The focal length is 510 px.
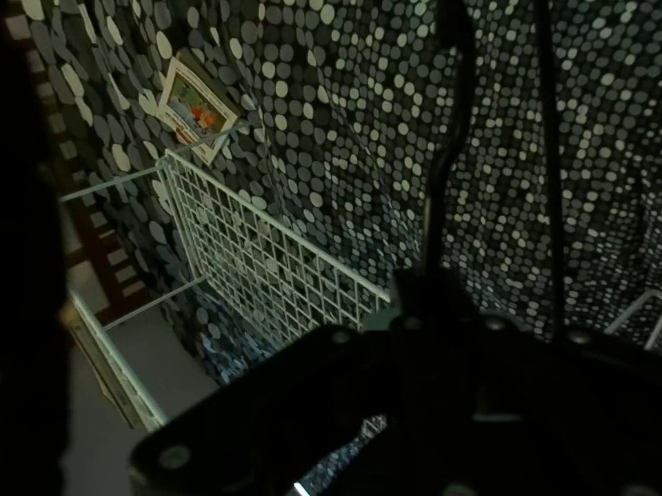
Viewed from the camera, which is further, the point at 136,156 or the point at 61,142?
the point at 61,142

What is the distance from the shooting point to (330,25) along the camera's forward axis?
0.582 metres

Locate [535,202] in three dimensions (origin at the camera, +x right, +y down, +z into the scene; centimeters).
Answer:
(18.7, -4.1, 46.4)

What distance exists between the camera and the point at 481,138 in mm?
481

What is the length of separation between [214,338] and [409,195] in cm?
118.8

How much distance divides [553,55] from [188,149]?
29.47 inches

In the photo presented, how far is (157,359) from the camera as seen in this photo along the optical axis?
207.9cm

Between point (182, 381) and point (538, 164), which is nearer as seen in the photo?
point (538, 164)

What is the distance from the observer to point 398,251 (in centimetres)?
64.8

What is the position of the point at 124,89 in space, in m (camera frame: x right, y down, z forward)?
(-0.461, -0.355, 1.129)

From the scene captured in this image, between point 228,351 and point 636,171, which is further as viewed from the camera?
point 228,351

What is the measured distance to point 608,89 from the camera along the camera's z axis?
0.388 meters

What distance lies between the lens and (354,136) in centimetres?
62.2

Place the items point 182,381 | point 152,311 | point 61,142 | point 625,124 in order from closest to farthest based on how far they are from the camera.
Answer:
point 625,124
point 61,142
point 182,381
point 152,311

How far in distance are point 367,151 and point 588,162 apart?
0.853 feet

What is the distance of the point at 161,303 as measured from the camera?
1986 mm

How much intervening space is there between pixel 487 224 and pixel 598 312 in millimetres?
129

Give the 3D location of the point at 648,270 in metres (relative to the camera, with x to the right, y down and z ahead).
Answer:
(0.269, 0.019, 0.429)

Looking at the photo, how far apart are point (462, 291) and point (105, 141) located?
1473mm

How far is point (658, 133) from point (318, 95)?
15.21 inches

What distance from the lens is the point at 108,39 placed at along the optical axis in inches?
41.96

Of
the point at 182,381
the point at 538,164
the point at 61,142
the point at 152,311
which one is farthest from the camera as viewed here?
the point at 152,311

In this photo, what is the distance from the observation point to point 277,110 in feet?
2.304
